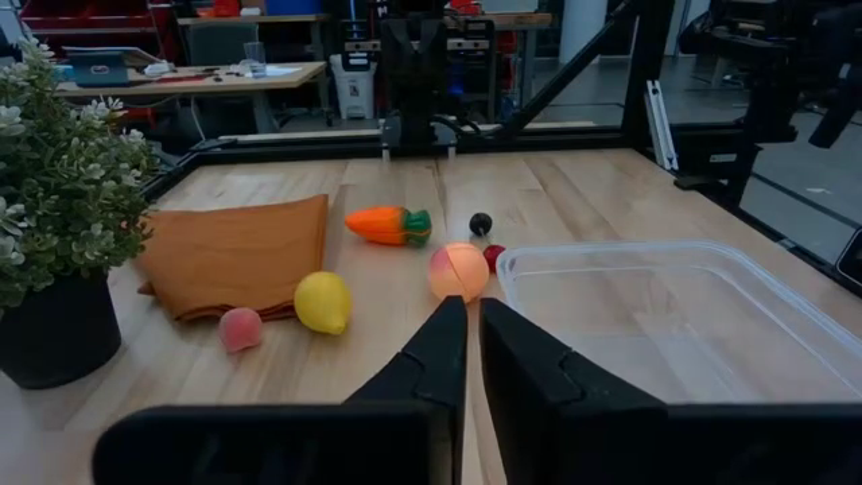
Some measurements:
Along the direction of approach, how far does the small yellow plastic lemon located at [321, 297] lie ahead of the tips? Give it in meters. ~0.197 m
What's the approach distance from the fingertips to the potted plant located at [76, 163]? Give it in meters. ~0.144 m
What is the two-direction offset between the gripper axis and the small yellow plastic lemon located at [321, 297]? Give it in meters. 0.095 m left, 0.091 m down
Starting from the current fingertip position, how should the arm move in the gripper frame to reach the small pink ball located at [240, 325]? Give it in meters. 0.155 m left, 0.110 m down, 0.187 m forward
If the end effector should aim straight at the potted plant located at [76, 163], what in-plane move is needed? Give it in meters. 0.209 m left, 0.017 m up
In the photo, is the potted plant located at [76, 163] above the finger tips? yes
